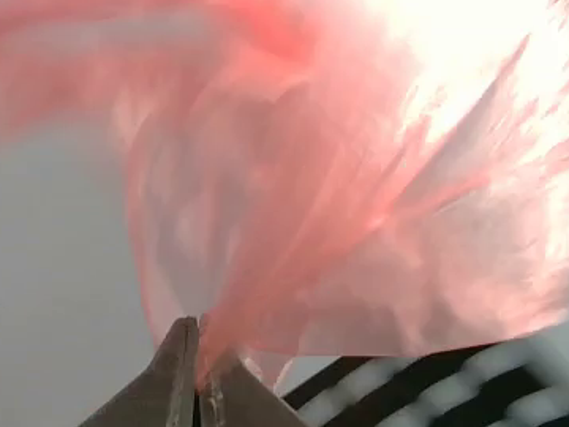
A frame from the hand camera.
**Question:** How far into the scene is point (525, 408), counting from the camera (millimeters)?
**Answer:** 451 mm.

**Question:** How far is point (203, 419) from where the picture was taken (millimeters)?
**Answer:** 85 mm.

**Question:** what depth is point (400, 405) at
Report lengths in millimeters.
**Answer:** 458 mm.

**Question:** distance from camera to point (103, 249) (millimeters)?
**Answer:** 718 mm.

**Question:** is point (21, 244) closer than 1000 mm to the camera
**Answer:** Yes.

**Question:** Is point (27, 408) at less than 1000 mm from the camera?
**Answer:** Yes.

